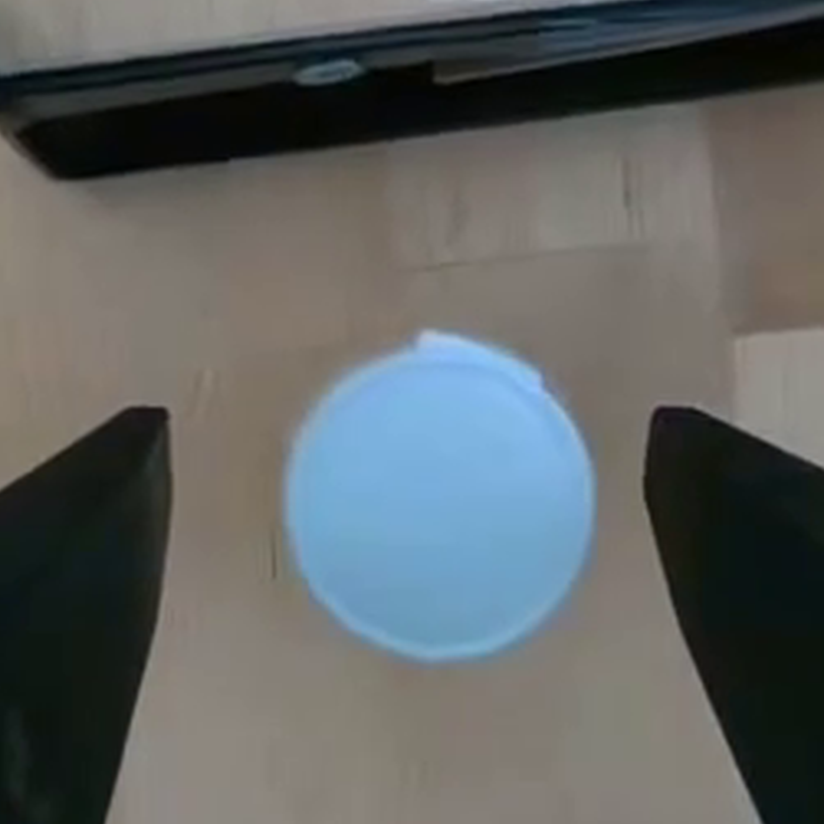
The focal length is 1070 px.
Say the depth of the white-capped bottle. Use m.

0.088

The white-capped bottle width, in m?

0.026

